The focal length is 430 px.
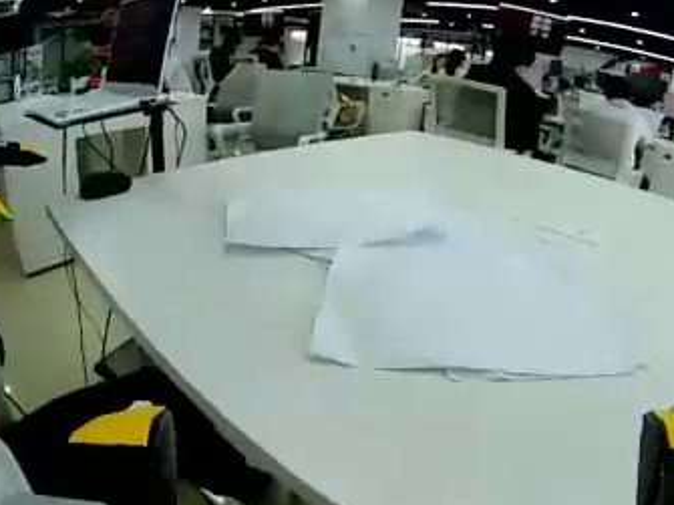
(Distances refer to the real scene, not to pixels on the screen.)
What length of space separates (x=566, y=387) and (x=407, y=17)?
254.44 inches

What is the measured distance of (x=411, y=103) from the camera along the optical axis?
3869mm

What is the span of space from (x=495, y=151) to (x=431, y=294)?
93.3 centimetres

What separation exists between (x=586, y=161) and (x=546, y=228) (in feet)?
6.78

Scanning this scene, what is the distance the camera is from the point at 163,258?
1.571 feet

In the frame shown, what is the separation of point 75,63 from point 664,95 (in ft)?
21.31

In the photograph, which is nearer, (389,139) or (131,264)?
(131,264)

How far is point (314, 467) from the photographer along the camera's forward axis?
242 millimetres

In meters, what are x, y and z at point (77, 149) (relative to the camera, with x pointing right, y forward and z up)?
(-1.307, 1.773, 0.472)

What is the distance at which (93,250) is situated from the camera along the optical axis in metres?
0.48

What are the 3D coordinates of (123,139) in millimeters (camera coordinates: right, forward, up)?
(-1116, 1932, 549)

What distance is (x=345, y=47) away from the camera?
533.5cm

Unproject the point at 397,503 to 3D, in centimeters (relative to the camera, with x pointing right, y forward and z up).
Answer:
(3.0, 21.8, -14.9)

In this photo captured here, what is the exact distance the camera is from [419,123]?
13.264 feet

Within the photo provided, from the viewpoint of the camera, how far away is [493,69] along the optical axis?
6.275ft

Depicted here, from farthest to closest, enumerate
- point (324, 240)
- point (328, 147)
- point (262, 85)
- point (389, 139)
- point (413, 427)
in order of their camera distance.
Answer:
1. point (262, 85)
2. point (389, 139)
3. point (328, 147)
4. point (324, 240)
5. point (413, 427)

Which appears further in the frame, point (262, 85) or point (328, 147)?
point (262, 85)

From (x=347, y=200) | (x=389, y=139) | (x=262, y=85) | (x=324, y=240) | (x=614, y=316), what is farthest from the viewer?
(x=262, y=85)

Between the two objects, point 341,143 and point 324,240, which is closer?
point 324,240

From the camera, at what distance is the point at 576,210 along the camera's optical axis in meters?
0.73

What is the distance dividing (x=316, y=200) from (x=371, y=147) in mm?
470

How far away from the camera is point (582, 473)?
22.1 cm

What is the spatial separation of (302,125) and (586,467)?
7.698 feet
